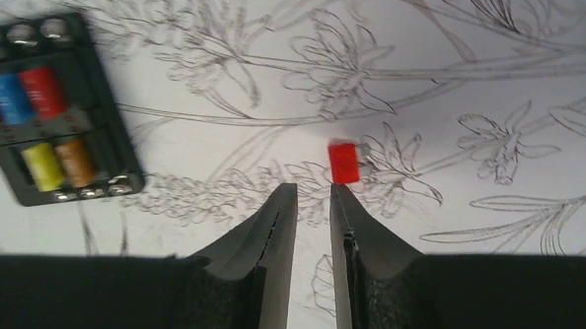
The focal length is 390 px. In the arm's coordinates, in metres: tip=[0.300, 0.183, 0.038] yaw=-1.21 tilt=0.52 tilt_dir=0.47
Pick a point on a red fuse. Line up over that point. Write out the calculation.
Red fuse: at (44, 92)
Going straight down, the gripper lands at: (311, 159)
Error right in the picture ≈ -0.099 m
Error up in the picture ≈ 0.037 m
Picture right, in the arm's axes = (cos(yaw), sin(yaw)) = (cos(-1.21), sin(-1.21)) = (0.353, -0.936)
Picture up, in the arm's axes = (-sin(yaw), cos(yaw)) = (0.936, 0.353)
Move = error right × picture right + error up × picture up = -0.099 × (0.353, -0.936) + 0.037 × (0.936, 0.353) = (0.000, 0.106) m
New position = tip + move = (0.300, 0.183) + (0.000, 0.106) = (0.300, 0.289) m
Length of the move = √(0.000² + 0.106²) = 0.106 m
Already lined up (within 0.02 m)? 0.106 ≥ 0.02, so no
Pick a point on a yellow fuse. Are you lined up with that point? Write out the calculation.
Yellow fuse: at (40, 158)
Going straight down, the gripper lands at: (311, 159)
Error right in the picture ≈ -0.109 m
Error up in the picture ≈ 0.009 m
Picture right, in the arm's axes = (cos(yaw), sin(yaw)) = (cos(-1.21), sin(-1.21)) = (0.353, -0.936)
Picture up, in the arm's axes = (-sin(yaw), cos(yaw)) = (0.936, 0.353)
Move = error right × picture right + error up × picture up = -0.109 × (0.353, -0.936) + 0.009 × (0.936, 0.353) = (-0.030, 0.105) m
New position = tip + move = (0.300, 0.183) + (-0.030, 0.105) = (0.270, 0.288) m
Length of the move = √((-0.030)² + 0.105²) = 0.109 m
Lined up (within 0.02 m)? 0.109 ≥ 0.02, so no
